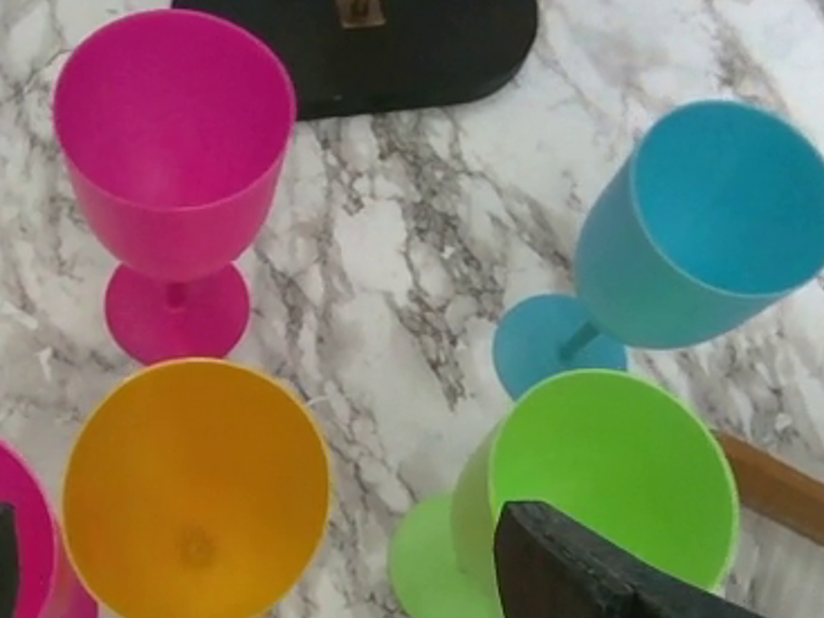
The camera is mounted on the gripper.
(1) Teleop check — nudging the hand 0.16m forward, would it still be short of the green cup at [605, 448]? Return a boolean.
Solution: false
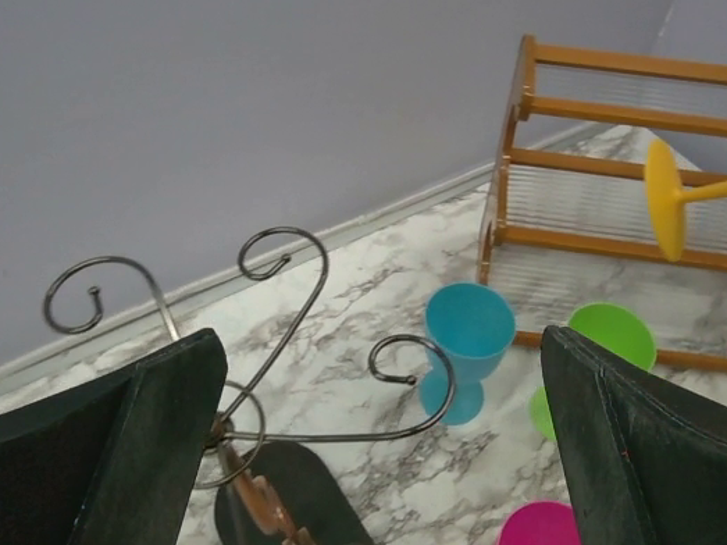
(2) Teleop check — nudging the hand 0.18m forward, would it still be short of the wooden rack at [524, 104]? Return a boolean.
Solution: true
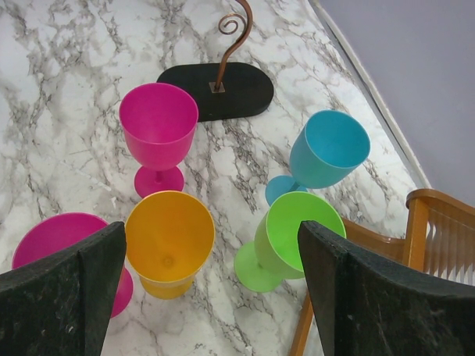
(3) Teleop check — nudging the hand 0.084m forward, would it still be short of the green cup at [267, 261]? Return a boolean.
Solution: false
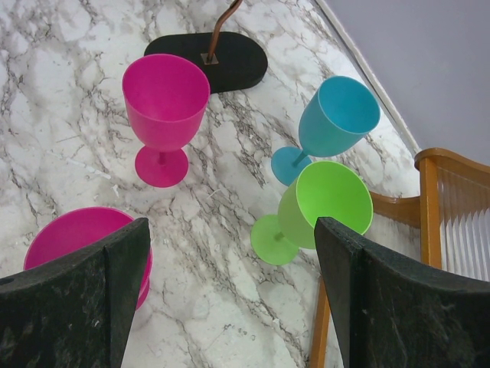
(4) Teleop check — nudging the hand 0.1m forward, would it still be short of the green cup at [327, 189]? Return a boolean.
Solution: true
